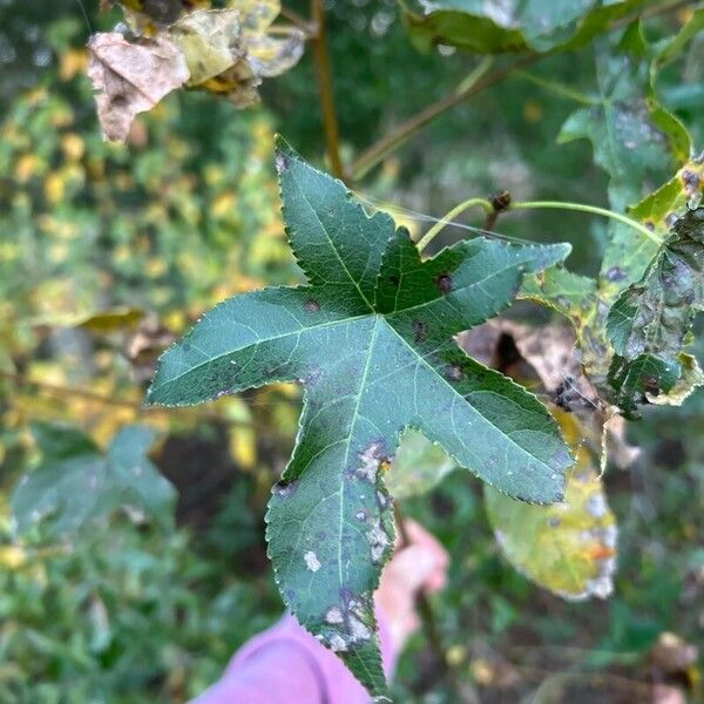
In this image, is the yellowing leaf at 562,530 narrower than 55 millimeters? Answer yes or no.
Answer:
Yes
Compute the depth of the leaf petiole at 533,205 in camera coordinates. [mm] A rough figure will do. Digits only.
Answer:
354
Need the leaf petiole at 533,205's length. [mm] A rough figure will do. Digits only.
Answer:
65
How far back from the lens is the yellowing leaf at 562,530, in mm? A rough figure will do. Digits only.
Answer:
431
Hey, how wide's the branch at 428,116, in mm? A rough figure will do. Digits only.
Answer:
5
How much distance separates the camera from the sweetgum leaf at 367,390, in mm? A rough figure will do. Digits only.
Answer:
337
